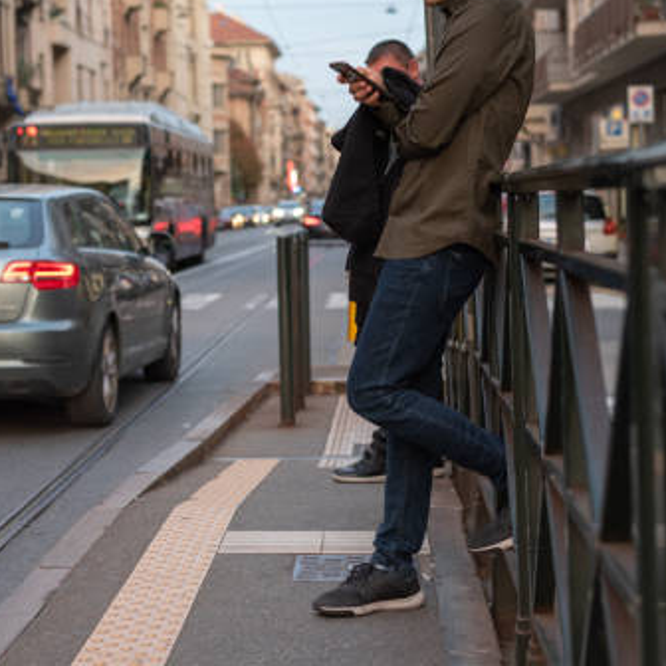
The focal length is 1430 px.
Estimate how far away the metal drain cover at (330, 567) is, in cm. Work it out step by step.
Edge pixels: (294, 558), (367, 557)
Actual span ≈ 25.1 cm
Span in pixels = √((367 - 294)² + (558 - 557)²) = 73 px
Distance = focal length · actual span / span in pixels = 1430 · 25.1 / 73 = 491.7 cm
